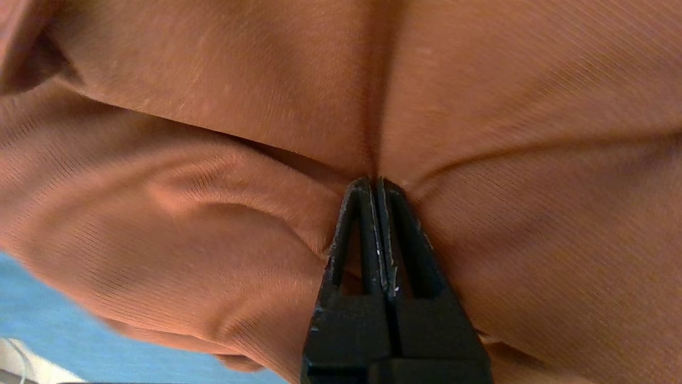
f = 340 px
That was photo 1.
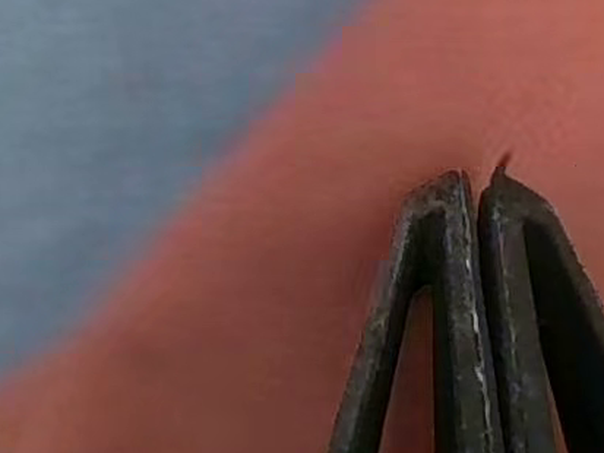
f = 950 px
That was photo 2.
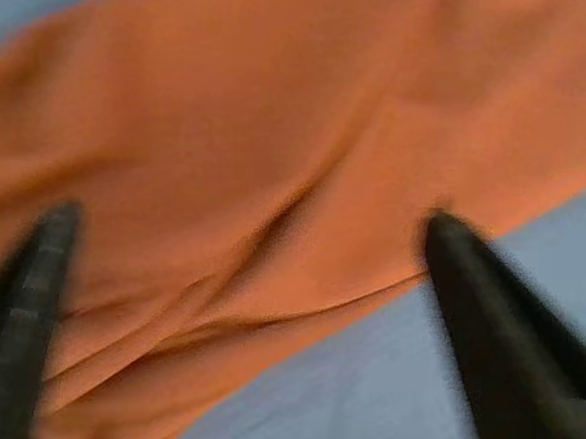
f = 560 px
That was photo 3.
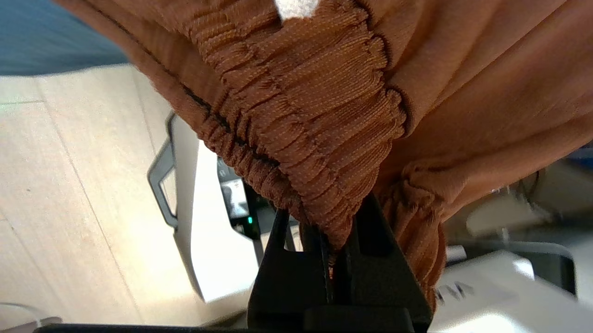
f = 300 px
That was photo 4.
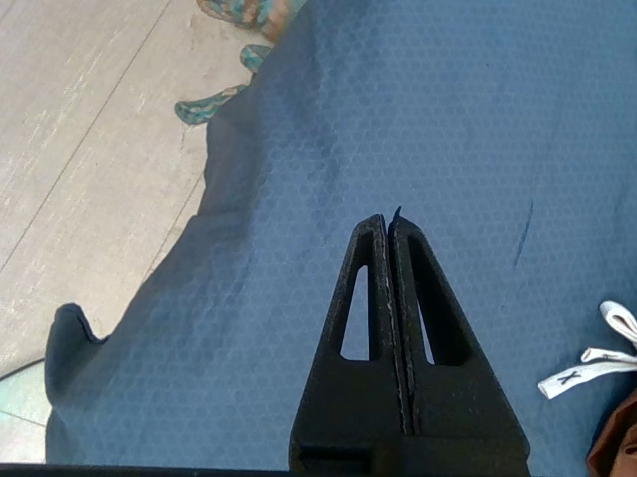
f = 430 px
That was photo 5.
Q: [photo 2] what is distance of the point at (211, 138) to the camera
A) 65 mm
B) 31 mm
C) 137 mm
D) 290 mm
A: C) 137 mm
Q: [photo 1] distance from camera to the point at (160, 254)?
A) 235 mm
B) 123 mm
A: B) 123 mm
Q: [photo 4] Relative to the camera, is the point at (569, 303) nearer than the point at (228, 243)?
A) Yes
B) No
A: A) Yes
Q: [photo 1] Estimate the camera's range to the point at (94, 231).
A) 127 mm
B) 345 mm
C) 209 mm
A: A) 127 mm
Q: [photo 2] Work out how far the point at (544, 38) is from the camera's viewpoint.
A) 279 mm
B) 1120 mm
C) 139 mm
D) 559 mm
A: C) 139 mm
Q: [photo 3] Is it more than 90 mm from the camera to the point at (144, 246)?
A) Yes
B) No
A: A) Yes
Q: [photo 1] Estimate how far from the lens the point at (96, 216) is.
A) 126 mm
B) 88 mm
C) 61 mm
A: A) 126 mm
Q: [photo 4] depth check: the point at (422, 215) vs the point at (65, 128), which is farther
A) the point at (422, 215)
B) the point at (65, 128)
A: B) the point at (65, 128)
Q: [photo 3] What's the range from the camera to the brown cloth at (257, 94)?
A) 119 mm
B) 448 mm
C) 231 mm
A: C) 231 mm
